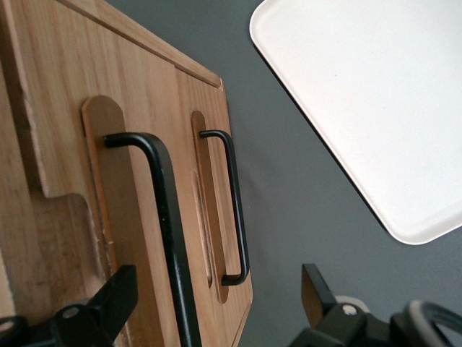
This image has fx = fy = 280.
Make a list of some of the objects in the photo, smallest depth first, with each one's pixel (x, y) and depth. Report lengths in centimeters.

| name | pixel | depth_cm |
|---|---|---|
| wooden cabinet | [61, 238] | 12.1 |
| white tray | [380, 82] | 35.7 |

